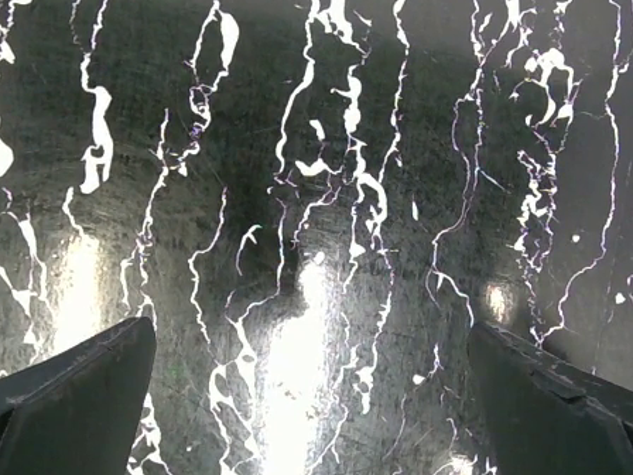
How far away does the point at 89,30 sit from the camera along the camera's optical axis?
0.895ft

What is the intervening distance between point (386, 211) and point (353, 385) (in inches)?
3.85

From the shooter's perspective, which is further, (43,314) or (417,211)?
(417,211)

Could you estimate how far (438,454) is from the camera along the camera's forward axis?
314mm

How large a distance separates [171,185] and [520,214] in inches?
7.68

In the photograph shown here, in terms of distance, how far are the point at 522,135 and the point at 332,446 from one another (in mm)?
206

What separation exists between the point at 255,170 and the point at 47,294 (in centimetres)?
12.1

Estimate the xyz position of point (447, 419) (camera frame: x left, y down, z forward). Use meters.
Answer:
(-0.076, 0.106, 0.314)

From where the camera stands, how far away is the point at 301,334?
0.297 m

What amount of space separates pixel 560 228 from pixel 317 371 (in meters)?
0.165

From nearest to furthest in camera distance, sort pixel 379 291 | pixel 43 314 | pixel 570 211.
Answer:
pixel 43 314 < pixel 379 291 < pixel 570 211

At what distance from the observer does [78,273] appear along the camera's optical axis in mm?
275

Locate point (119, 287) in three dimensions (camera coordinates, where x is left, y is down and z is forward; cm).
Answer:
(10.0, 2.6, 27.9)

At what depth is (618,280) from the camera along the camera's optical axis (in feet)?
1.087

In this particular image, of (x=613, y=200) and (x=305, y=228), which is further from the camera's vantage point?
(x=613, y=200)

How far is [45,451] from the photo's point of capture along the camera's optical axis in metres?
0.090

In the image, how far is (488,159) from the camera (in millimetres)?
313

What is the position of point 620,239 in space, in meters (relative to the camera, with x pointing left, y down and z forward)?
(-0.184, 0.001, 0.331)

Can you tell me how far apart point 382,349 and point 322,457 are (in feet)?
0.225

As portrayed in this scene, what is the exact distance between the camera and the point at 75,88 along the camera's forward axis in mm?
272

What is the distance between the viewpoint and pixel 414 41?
30.3 centimetres

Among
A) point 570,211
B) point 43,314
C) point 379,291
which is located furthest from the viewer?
point 570,211
